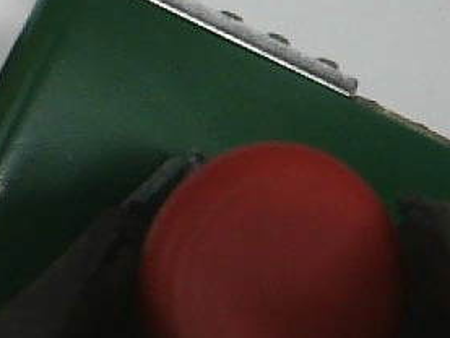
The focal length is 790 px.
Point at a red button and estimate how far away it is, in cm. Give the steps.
Location: (272, 267)
Opposite edges: (142, 290), (400, 290)
Apparent span = 400 - 142 = 258 px
Actual span ≈ 3.6 cm
Distance = focal length × actual span / apparent span = 790 × 3.6 / 258 = 11.0 cm
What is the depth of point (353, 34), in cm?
28.2
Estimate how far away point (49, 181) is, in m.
0.18
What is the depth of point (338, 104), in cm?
20.0
